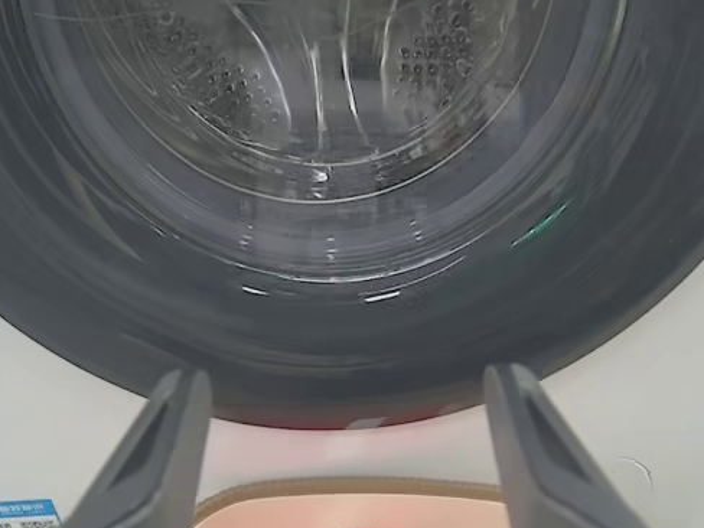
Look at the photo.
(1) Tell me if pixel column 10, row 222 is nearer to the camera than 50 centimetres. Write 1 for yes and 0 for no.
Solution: 1
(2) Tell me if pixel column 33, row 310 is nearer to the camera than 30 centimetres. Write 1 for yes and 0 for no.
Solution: 0
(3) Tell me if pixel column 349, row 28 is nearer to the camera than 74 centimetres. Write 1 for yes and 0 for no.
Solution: 1
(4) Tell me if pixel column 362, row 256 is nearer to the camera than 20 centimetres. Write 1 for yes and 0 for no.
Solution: 0
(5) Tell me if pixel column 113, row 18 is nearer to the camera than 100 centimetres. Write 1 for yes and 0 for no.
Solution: 1
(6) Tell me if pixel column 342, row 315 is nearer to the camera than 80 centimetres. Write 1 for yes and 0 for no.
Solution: 1
